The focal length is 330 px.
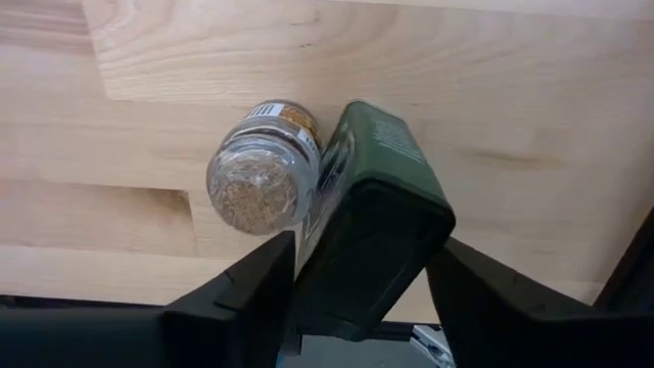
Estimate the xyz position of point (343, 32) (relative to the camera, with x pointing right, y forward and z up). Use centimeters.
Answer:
(0.7, 13.8, 6.4)

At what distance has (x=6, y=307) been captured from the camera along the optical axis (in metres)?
0.223

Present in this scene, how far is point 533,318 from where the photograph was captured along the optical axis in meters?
0.057

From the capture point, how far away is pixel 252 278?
0.231 ft

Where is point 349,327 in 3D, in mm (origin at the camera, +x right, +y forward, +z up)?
(7, 105, -45)

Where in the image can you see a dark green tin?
(377, 230)

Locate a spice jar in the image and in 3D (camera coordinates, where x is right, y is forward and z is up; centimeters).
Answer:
(264, 184), at (-2.1, 10.9, 0.0)

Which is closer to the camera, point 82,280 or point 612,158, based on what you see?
point 612,158

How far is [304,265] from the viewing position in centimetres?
10.0

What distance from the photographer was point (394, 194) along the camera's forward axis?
0.084 meters

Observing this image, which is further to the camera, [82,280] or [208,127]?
[82,280]

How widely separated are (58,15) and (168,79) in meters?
0.050

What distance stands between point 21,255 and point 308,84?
0.688 ft

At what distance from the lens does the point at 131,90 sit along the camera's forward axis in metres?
0.154

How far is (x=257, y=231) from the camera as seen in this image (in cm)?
11.7

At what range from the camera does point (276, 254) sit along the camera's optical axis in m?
0.084

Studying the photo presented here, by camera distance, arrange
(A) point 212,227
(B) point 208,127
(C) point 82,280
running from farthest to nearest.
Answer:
1. (C) point 82,280
2. (A) point 212,227
3. (B) point 208,127

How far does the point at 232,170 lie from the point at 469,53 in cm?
10.9

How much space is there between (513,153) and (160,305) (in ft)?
0.753
